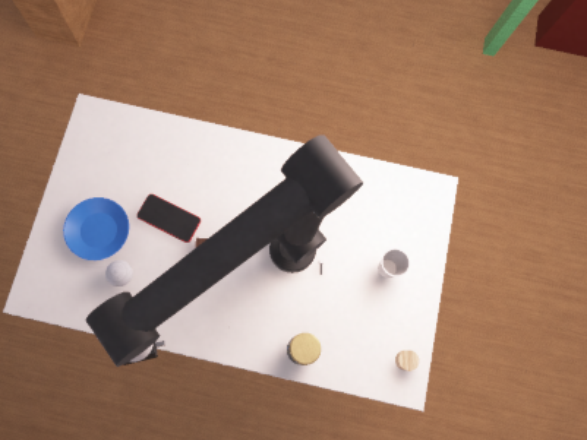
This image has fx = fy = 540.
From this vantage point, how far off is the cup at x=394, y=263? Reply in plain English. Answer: Approximately 1.41 m.
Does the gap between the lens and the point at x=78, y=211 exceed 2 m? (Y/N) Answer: N
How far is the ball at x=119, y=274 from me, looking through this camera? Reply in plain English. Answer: The camera is 1.29 m from the ball at x=119, y=274.
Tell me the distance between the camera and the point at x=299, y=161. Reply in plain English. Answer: Maybe 0.84 m.
